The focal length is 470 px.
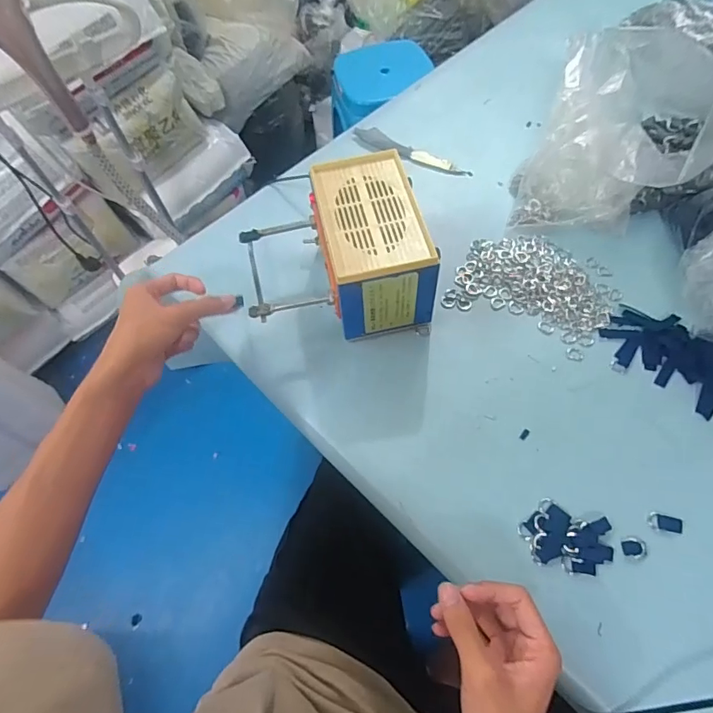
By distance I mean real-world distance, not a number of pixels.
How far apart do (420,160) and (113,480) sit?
111.5 cm

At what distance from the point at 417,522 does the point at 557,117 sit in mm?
550

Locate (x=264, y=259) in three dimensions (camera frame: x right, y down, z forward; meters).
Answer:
(-0.129, -0.135, 0.659)

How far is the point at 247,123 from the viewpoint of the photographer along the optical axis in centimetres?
158.6

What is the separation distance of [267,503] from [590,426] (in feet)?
2.91

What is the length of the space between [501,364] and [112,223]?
127.7 centimetres

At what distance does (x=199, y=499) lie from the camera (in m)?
1.24

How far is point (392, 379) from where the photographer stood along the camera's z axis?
55.5cm

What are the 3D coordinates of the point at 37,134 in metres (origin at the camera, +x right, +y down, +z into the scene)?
(-0.749, -0.522, 1.112)

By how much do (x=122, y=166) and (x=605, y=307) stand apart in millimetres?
1182

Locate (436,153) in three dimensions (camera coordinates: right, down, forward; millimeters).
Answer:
(128, -322, 748)

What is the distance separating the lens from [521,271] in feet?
2.02

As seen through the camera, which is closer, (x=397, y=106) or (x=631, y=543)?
(x=631, y=543)

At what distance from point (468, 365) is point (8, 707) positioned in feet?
1.57

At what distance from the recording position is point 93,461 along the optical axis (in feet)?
1.36

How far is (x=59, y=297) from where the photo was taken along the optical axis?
139.6 cm

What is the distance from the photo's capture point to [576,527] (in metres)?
0.45

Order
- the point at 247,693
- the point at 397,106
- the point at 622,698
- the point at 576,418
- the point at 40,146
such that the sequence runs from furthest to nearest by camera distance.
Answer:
the point at 40,146, the point at 397,106, the point at 576,418, the point at 247,693, the point at 622,698

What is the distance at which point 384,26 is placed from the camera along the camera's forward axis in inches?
71.36

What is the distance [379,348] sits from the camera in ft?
1.88

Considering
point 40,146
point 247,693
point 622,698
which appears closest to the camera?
point 622,698

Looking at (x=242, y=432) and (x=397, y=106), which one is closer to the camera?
(x=397, y=106)
